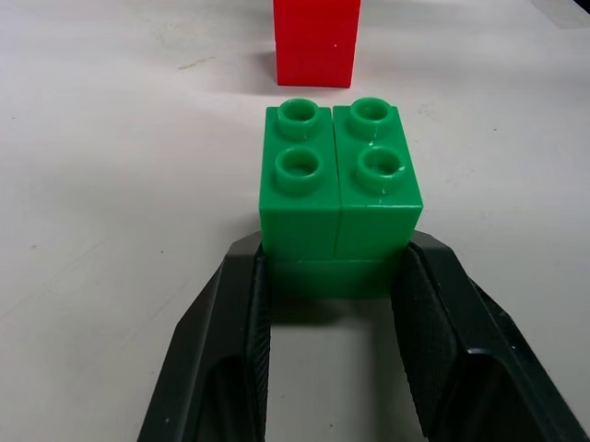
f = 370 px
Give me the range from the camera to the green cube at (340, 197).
About 2.9 inches.
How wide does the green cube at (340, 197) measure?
About 1.3 inches.
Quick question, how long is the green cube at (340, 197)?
About 1.9 inches.
